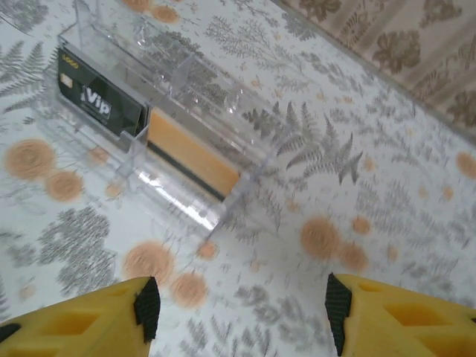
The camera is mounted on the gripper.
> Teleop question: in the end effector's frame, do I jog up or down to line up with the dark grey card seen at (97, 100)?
Up
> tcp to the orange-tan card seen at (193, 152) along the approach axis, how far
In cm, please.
15.3 cm
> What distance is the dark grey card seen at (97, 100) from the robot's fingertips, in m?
0.220 m
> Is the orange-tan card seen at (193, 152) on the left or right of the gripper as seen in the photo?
Left
